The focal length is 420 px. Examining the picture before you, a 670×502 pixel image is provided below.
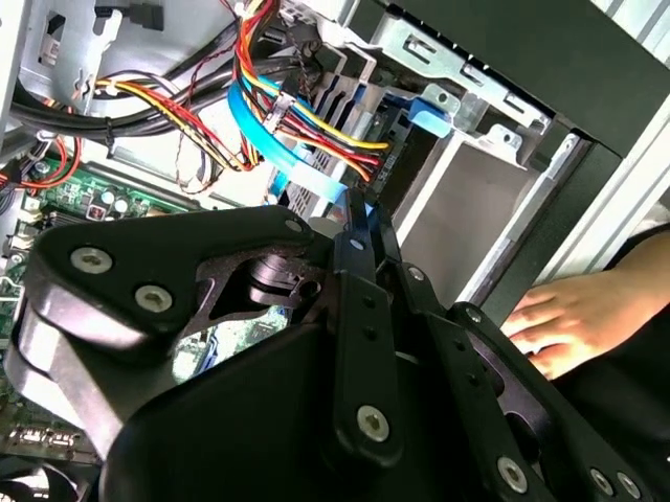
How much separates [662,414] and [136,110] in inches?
28.03

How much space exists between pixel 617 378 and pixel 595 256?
0.937ft

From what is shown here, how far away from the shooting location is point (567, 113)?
165 millimetres

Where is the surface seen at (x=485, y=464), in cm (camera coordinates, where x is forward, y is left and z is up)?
(6.6, -2.4, -3.5)

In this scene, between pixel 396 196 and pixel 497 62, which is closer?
pixel 497 62

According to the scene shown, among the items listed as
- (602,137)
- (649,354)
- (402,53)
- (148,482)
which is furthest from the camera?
(649,354)

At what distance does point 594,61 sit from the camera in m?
0.158

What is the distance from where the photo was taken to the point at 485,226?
23.4cm

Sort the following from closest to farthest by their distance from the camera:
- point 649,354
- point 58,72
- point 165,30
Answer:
point 58,72 < point 165,30 < point 649,354

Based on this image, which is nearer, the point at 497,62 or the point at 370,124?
the point at 497,62

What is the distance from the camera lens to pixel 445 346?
0.300 ft

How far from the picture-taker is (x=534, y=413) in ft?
0.317

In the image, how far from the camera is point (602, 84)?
0.163 meters

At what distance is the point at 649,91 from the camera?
0.551 ft

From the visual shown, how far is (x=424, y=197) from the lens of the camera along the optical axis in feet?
0.622

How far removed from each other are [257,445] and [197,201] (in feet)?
0.924

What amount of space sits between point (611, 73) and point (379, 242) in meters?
0.117

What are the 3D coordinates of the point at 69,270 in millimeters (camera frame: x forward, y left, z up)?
(67, 43, -3)

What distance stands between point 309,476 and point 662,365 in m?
0.688

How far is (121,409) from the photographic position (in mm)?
63

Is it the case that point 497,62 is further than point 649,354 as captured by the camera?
No

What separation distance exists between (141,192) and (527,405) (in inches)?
11.27

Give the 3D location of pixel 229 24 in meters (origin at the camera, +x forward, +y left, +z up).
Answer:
(0.272, 0.069, 0.149)
